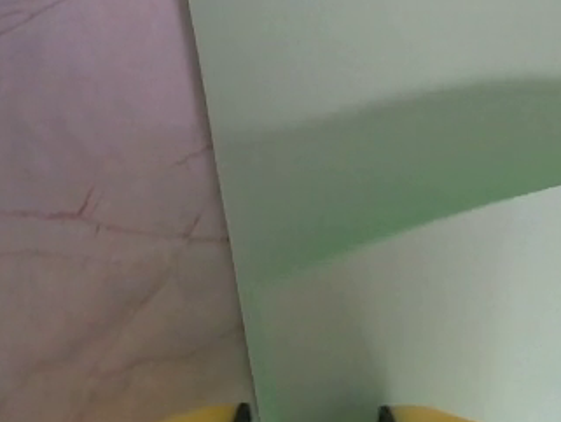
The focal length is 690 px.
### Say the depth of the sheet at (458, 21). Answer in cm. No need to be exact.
About 10 centimetres

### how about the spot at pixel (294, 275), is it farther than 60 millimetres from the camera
Yes

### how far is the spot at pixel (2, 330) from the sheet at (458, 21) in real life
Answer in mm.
About 74 millimetres

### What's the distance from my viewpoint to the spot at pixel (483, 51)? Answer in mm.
About 101 millimetres

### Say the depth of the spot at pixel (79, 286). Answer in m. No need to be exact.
About 0.09 metres

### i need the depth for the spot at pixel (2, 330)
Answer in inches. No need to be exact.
About 3 inches

